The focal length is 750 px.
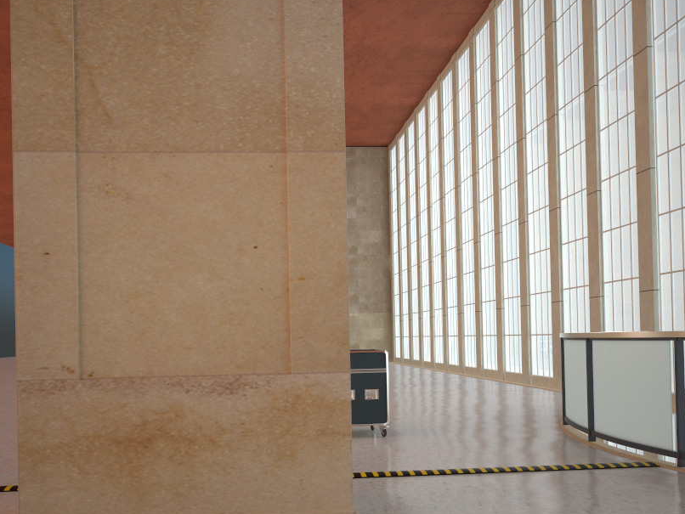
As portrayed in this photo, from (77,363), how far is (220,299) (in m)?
1.41

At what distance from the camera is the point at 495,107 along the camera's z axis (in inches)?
1418

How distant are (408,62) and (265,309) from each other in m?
39.2

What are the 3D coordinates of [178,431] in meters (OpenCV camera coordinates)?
(-1.50, 1.59, 6.71)

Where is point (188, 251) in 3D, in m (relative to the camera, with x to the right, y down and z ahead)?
(-1.42, -0.05, 6.93)

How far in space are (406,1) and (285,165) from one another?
31448mm

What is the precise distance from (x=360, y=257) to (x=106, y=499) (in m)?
55.5

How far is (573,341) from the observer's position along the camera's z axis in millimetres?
13105

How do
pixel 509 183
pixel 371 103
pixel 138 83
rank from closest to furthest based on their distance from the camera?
pixel 138 83 → pixel 509 183 → pixel 371 103

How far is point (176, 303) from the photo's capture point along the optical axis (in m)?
6.86

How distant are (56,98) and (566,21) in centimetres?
2516

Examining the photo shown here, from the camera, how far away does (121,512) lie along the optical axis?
21.5 ft

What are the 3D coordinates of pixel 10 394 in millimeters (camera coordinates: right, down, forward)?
(-11701, 4829, 25831)

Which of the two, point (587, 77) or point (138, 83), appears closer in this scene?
point (138, 83)

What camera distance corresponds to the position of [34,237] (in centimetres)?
674

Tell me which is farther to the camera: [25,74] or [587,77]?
[587,77]

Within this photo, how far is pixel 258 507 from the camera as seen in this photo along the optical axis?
672 centimetres

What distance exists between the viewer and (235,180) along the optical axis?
7.05 m

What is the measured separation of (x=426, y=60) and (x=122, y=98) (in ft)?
127

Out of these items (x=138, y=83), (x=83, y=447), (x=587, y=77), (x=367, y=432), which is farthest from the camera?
(x=587, y=77)

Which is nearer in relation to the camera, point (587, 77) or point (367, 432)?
point (367, 432)

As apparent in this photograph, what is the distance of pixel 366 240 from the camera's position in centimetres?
6211

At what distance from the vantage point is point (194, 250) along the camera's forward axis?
6.94m
